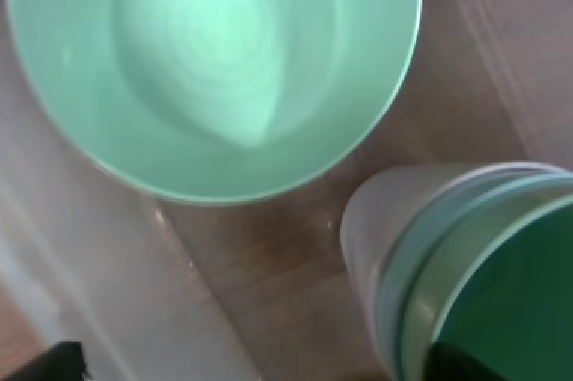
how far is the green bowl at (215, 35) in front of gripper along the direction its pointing around 12.6 cm
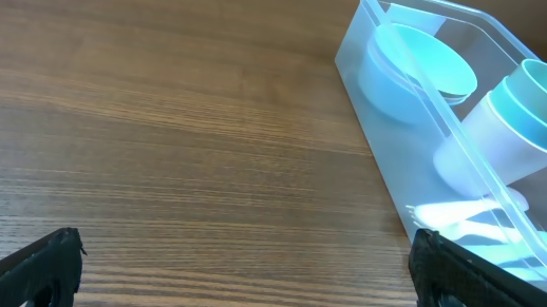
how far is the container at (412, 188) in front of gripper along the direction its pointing around 15.5 cm
